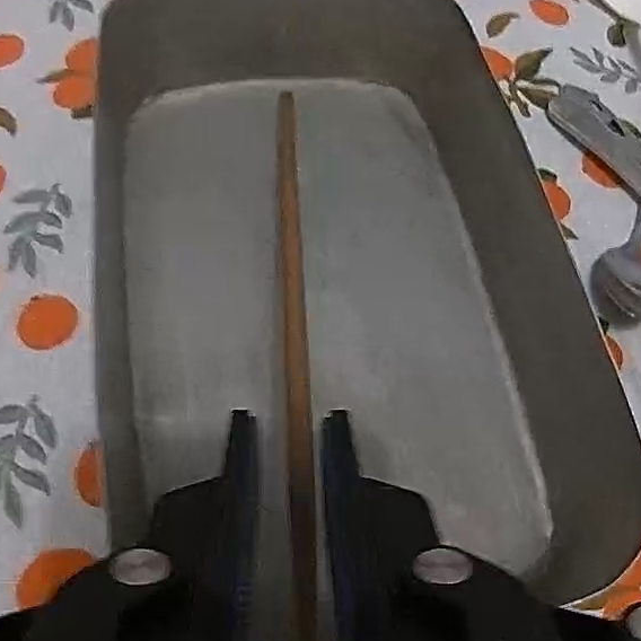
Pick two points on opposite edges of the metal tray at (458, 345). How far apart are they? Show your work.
Actual span ≈ 13.6 cm
Edge pixels: (96, 351), (564, 245)
Span in pixels = √((564 − 96)² + (351 − 245)²) = 480 px
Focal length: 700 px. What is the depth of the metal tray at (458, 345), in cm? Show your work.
Depth = focal length × actual span ÷ span in pixels = 700 × 13.6 ÷ 480 = 19.8 cm
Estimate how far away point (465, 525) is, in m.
0.18
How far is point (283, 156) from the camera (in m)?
0.24
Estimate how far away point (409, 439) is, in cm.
19.8
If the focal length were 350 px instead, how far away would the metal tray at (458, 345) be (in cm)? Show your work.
Depth = focal length × actual span ÷ span in pixels = 350 × 13.6 ÷ 480 = 9.9 cm
